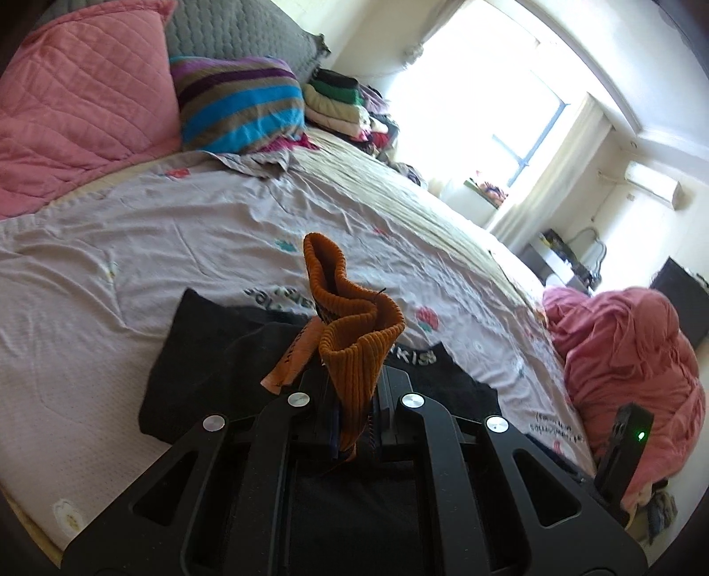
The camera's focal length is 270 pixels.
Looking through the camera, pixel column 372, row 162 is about 1.5 meters away.
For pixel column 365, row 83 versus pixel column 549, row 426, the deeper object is pixel column 365, row 83.
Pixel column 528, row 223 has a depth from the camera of 2.6 meters.
